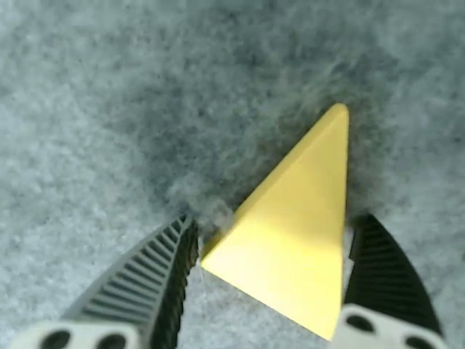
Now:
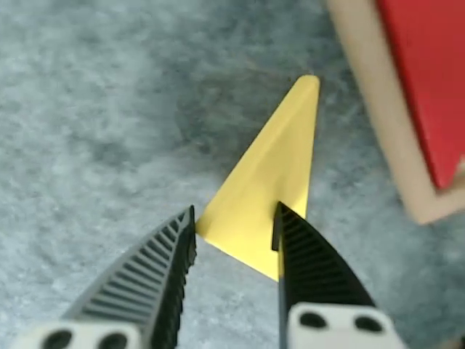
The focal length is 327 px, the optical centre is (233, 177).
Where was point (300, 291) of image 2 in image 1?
on the gripper
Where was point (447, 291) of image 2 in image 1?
out of view
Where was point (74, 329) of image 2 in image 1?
on the gripper
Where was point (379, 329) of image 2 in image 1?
on the gripper
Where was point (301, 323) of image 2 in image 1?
on the gripper
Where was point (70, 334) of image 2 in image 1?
on the gripper
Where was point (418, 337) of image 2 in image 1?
out of view
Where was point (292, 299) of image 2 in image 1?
on the gripper
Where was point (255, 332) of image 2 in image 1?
out of view
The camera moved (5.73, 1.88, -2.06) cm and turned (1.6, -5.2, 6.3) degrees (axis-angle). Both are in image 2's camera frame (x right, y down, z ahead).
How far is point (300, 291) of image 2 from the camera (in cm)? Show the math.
Match in image 1: it moves with the camera, so can't triangulate
Estimated depth ≈ 8.6 cm
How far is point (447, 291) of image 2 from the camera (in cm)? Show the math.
Match in image 1: out of view, so can't triangulate
Estimated depth ≈ 15.9 cm
